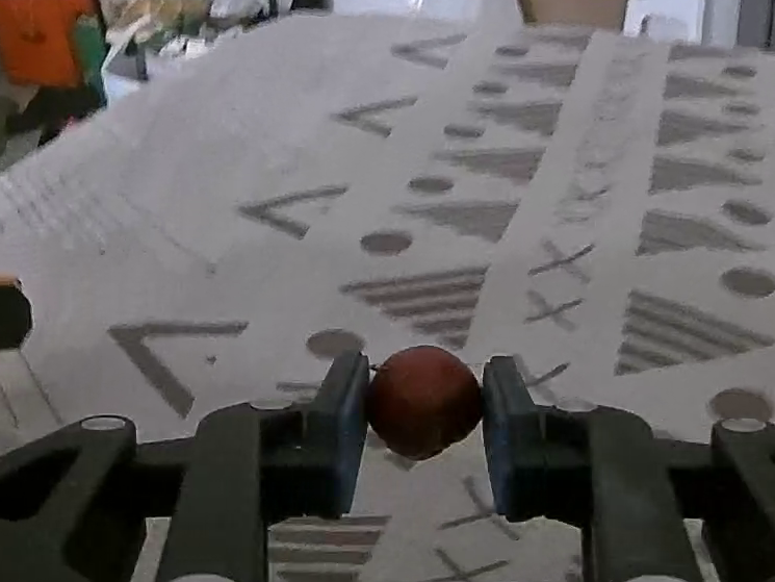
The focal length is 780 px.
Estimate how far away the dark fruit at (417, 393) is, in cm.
13.4
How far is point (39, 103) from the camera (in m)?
2.20
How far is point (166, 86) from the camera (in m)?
0.43
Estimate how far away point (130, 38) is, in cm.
171.7
